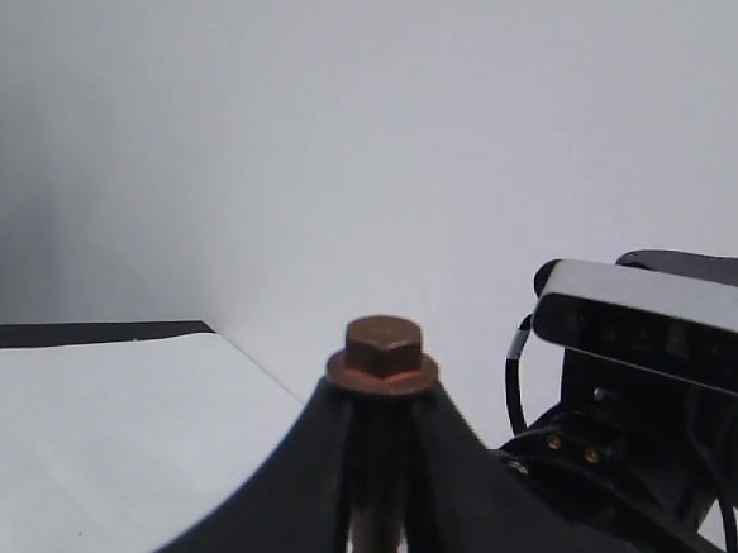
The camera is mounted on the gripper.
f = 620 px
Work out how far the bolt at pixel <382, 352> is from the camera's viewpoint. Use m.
The estimated depth of the bolt at pixel <382, 352> from the camera is 0.105 m.
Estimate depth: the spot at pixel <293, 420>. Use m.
Relative to the camera, the spot at pixel <293, 420> sits at a depth of 0.774 m.
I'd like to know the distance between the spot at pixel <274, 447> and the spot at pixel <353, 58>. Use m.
The spot at pixel <274, 447> and the spot at pixel <353, 58> sit about 0.452 m from each other.
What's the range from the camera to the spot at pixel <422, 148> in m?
The camera depth at the spot at pixel <422, 148> is 0.700 m.
